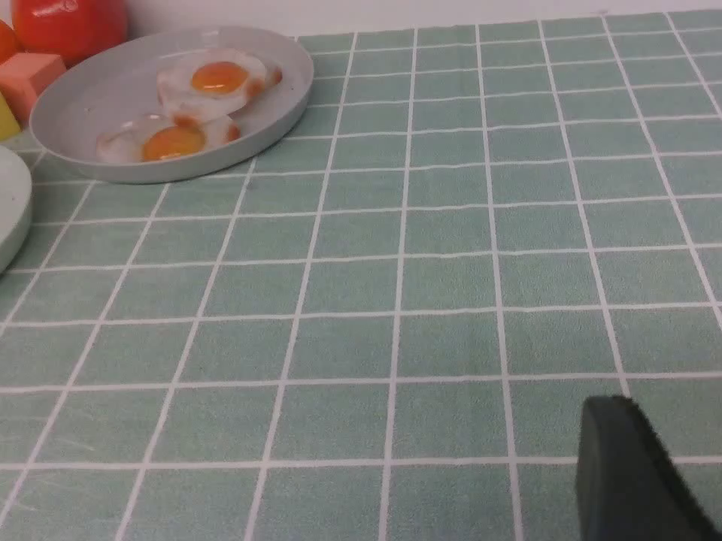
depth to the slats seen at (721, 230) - Not in this picture.
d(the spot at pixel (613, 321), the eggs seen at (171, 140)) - 29cm.
